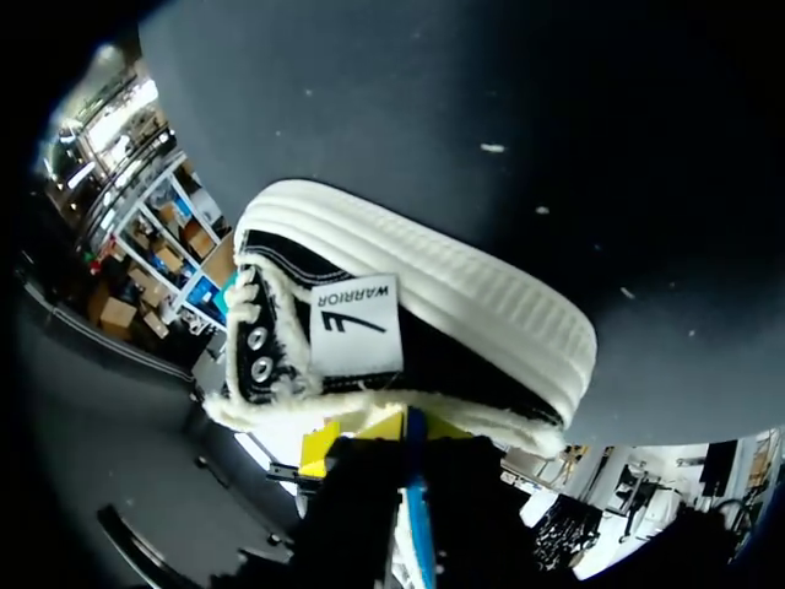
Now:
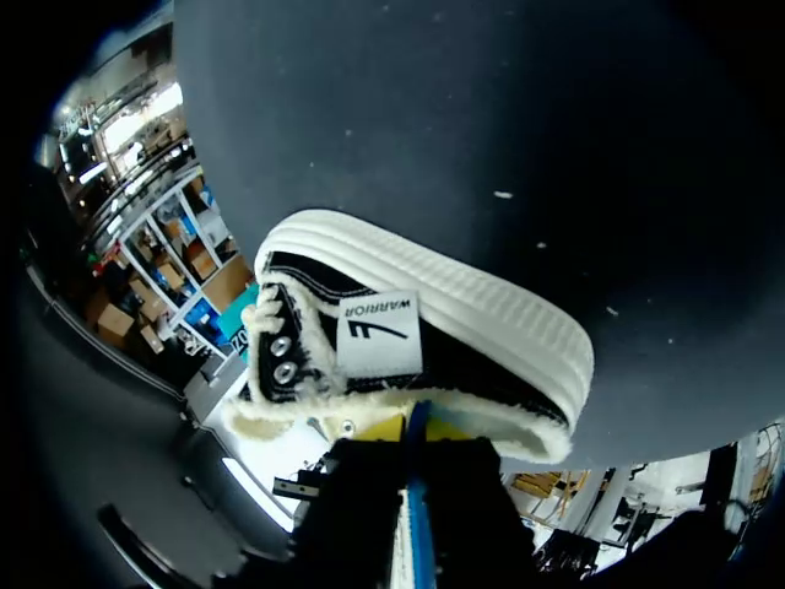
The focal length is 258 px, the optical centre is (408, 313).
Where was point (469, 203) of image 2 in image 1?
[454, 166]
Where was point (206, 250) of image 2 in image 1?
[203, 229]
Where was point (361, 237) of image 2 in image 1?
[336, 211]
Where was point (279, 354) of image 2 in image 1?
[255, 347]
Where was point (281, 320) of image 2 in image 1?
[258, 308]
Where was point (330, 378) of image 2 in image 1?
[305, 377]
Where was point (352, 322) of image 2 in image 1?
[326, 313]
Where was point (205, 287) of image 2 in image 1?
[205, 265]
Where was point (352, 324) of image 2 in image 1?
[326, 316]
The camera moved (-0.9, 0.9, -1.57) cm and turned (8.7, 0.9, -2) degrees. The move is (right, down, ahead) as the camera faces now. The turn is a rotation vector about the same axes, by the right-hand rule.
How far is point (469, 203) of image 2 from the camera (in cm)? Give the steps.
Match in image 1: (454, 166)
Lens distortion: too large to triangulate
Estimated depth: about 9.1 cm
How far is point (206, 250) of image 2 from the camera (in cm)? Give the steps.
Match in image 1: (203, 229)
Lens distortion: too large to triangulate
Estimated depth: about 205.2 cm
